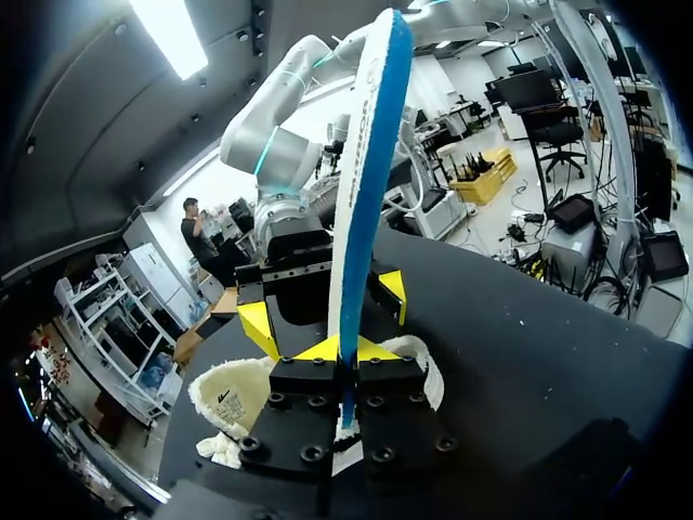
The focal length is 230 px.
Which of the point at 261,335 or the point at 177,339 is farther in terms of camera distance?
the point at 177,339

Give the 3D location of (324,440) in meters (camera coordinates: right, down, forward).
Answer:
(-0.007, 0.053, 0.049)

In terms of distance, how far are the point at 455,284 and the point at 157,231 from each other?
5198 millimetres

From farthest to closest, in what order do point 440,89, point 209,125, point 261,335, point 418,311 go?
1. point 440,89
2. point 209,125
3. point 418,311
4. point 261,335

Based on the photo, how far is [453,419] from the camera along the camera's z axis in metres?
0.13

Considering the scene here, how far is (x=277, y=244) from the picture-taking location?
21.6 cm

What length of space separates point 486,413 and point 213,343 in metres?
0.64

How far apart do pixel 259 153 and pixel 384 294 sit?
27.8cm

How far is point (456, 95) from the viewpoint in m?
4.71

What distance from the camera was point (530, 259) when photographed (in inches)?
39.71

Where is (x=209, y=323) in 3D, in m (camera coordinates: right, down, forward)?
(-0.855, 0.425, 1.172)

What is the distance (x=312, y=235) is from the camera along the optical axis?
227mm

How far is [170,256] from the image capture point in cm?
351.7

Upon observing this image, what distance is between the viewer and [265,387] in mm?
152

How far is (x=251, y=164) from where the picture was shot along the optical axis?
0.31m

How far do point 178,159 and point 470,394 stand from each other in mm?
5007

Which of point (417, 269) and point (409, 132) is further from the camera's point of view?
point (409, 132)

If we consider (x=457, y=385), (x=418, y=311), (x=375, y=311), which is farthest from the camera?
(x=375, y=311)

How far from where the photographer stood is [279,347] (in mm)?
351

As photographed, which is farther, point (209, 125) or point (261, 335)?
point (209, 125)

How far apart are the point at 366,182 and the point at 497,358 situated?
0.19m

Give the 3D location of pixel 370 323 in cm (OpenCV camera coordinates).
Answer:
(2.9, 9.0, 28.8)

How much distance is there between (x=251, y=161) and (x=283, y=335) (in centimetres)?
29.5
